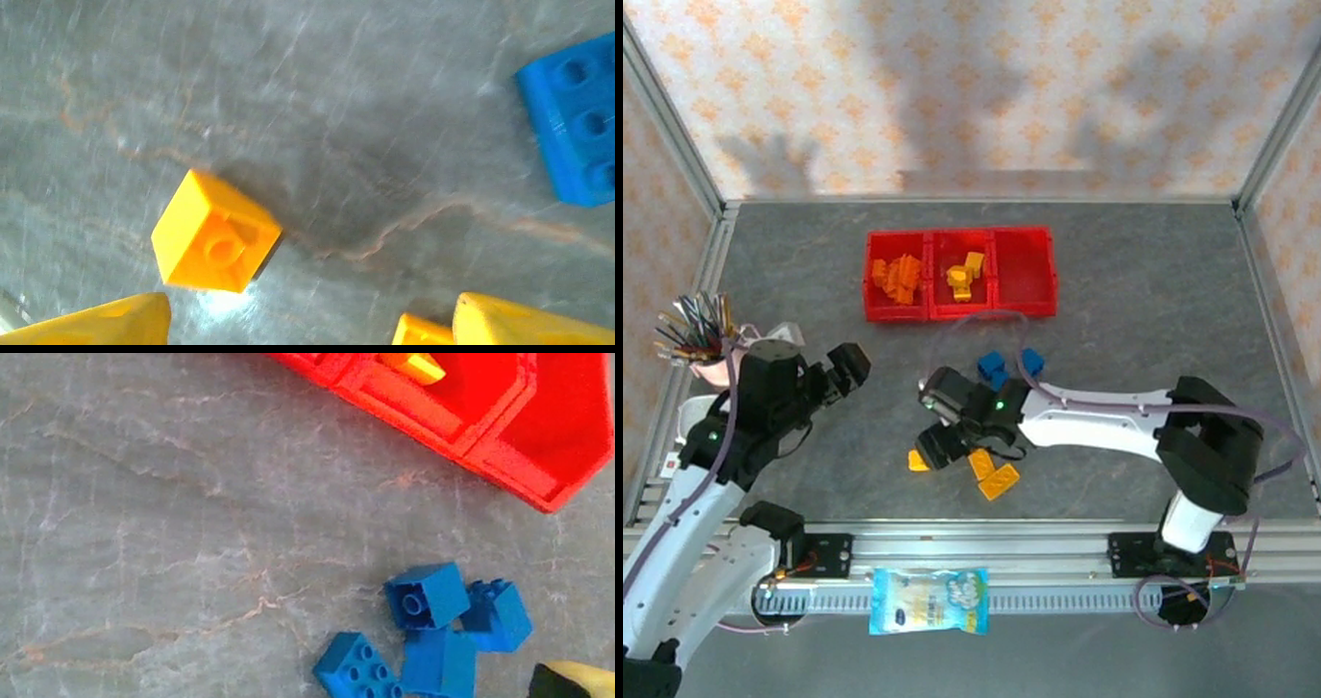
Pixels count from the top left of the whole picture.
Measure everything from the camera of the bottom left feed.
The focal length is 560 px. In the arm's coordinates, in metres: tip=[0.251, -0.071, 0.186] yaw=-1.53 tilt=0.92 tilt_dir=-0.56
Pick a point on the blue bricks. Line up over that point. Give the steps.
Blue bricks: pixel (434, 638)
Going straight down, the gripper lands at: (1, 661)
Offset right in the image ~ 0.246 m
Offset up in the image ~ 0.007 m
Image right, in the arm's axes = (cos(yaw), sin(yaw)) = (cos(-1.53), sin(-1.53)) = (0.041, -0.999)
Image up, in the arm's axes = (-sin(yaw), cos(yaw)) = (0.999, 0.041)
Move = offset right * image right + offset up * image up = 0.246 * (0.041, -0.999) + 0.007 * (0.999, 0.041) = (0.017, -0.245) m
New position = tip + move = (0.251, -0.071) + (0.017, -0.245) = (0.268, -0.316) m
Distance to move = sqrt(0.017**2 + (-0.245)**2) = 0.246 m
Lined up before the move (within 0.02 m)? 0.246 >= 0.02, so no
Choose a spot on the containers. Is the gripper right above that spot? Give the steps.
Containers: pixel (463, 433)
Going straight down, the gripper lands at: (1, 661)
Offset right in the image ~ 0.268 m
Offset up in the image ~ 0.139 m
Image right, in the arm's axes = (cos(yaw), sin(yaw)) = (cos(-1.53), sin(-1.53)) = (0.041, -0.999)
Image up, in the arm's axes = (-sin(yaw), cos(yaw)) = (0.999, 0.041)
Move = offset right * image right + offset up * image up = 0.268 * (0.041, -0.999) + 0.139 * (0.999, 0.041) = (0.150, -0.262) m
New position = tip + move = (0.251, -0.071) + (0.150, -0.262) = (0.401, -0.333) m
Distance to move = sqrt(0.150**2 + (-0.262)**2) = 0.302 m
Lined up (within 0.02 m)? 0.302 >= 0.02, so no
